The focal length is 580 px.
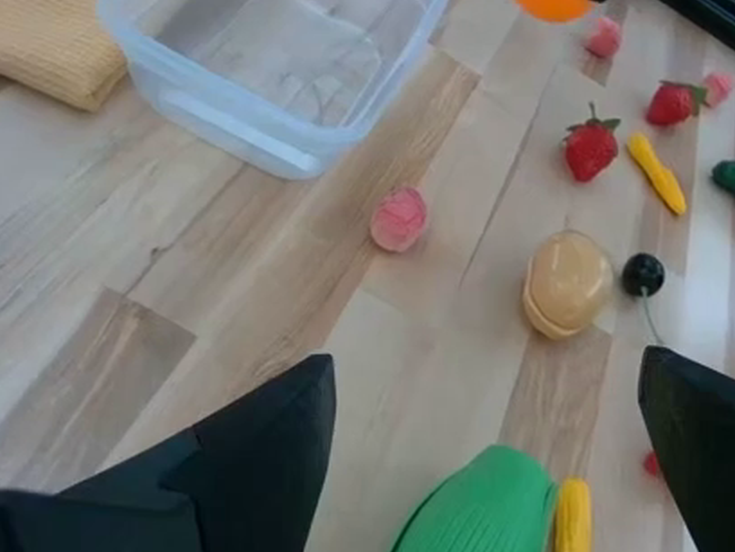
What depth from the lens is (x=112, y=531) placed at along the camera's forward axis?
0.158 ft

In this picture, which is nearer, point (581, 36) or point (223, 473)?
point (223, 473)

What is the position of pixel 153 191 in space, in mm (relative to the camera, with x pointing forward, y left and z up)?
(267, 93, 37)

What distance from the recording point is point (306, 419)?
90mm

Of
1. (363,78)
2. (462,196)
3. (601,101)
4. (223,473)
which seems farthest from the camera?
(601,101)

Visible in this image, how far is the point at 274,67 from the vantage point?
33.1 centimetres

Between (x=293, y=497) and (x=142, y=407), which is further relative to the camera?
(x=142, y=407)

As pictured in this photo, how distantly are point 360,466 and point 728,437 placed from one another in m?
0.173

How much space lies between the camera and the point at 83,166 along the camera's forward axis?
0.262 meters

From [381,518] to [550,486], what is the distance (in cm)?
6.5

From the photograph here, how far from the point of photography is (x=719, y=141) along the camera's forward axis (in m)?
0.458

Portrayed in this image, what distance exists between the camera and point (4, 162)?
252mm

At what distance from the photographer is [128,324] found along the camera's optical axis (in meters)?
0.233

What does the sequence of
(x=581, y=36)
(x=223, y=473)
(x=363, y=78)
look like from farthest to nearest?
(x=581, y=36) → (x=363, y=78) → (x=223, y=473)

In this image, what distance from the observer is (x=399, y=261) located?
0.288m

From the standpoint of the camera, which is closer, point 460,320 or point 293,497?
point 293,497

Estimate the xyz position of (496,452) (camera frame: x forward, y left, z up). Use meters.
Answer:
(0.214, -0.049, -0.066)

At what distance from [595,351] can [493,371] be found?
6.7 cm

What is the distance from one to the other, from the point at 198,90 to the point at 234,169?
0.046m

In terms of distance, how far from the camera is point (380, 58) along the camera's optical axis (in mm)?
366

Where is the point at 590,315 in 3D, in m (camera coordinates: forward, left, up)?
(0.274, -0.109, -0.019)

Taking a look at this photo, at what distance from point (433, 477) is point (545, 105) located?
27.8 centimetres

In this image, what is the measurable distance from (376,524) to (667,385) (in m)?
0.158
